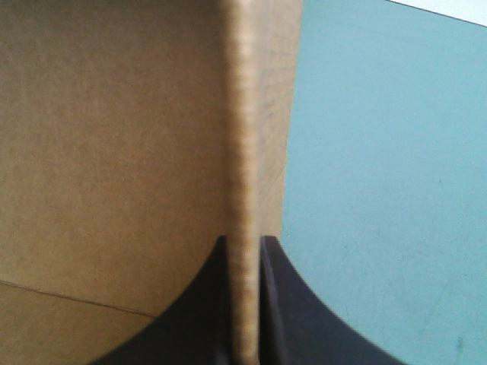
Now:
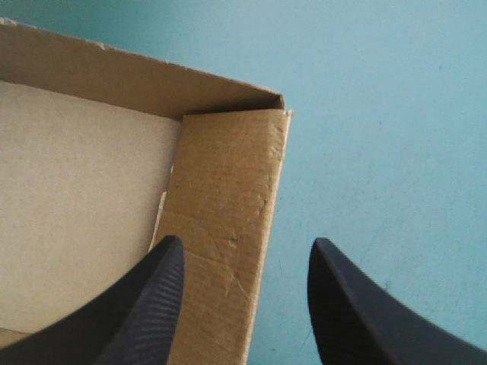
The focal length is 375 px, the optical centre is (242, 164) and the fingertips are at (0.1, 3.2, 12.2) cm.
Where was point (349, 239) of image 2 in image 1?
[416, 291]
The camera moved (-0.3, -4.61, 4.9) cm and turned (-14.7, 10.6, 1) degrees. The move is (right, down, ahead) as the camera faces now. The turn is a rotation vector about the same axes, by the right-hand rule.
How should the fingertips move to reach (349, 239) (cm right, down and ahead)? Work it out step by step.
Match in image 1: (416, 291)
Lens distortion: small
Corrected for the turn = (416, 291) rotated by (14.7, -10.6, -1) degrees = (332, 183)
Shift in y = 183 − 239 = -56 px
Pixels from centre = 183 − 164 = 19 px
Depth = (focal length × move down − pixels from centre × move ahead) / shift = (375 × (-4.61) − 19 × 4.9) / (-56) = (-1728.75 − 93.1) / (-56) = -1821.85 / (-56) = 32.5 cm
Right of the camera = (x − centre x) × depth / focal length = (349 − 242) × 32.5 / 375 = 9.3 cm
Down from the camera = (y − centre y) × depth / focal length = (239 − 164) × 32.5 / 375 = 6.5 cm
Offset = (right, down, depth) − fingertips = (9.3, 6.5, 32.5) − (0.1, 3.2, 12.2) = (9.2, 3.3, 20.3) cm
Between the fingers? no
